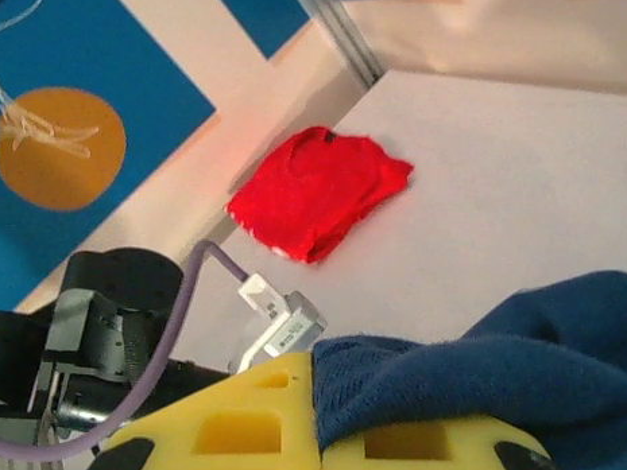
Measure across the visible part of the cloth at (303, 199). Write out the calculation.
Real size ≈ 19.2 cm
Edge pixels: (259, 240), (370, 140)
Size in the image = √((370 − 259)² + (240 − 140)²) = 149 px
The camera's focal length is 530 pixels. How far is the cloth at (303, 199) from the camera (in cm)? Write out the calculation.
Distance from the camera = focal length × real size / size in the image = 530 × 19.2 / 149 = 68.3 cm
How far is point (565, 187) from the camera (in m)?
0.491
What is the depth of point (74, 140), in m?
0.691
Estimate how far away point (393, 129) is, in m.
0.721
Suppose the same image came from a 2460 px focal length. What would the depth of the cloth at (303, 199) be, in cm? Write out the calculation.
Distance from the camera = focal length × real size / size in the image = 2460 × 19.2 / 149 = 317.0 cm
